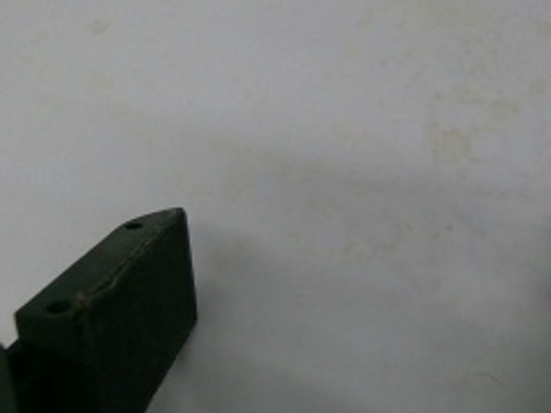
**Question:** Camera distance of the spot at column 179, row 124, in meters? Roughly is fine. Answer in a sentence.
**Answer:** Looking through the camera, the spot at column 179, row 124 is about 0.14 meters away.

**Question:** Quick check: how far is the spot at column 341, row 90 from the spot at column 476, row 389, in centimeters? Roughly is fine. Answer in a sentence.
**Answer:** The Euclidean distance from the spot at column 341, row 90 to the spot at column 476, row 389 measures 8 centimeters.

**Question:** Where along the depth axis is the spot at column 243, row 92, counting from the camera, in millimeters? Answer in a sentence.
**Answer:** From the viewpoint of this photo, the spot at column 243, row 92 is 141 millimeters away.

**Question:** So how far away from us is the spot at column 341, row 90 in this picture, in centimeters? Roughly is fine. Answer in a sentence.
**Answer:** In camera coordinates, the spot at column 341, row 90 has a depth of 14 centimeters.

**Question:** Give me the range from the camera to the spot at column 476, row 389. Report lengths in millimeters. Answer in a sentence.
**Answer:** From the viewpoint of this photo, the spot at column 476, row 389 is 100 millimeters away.

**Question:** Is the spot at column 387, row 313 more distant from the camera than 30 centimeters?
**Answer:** Nope.

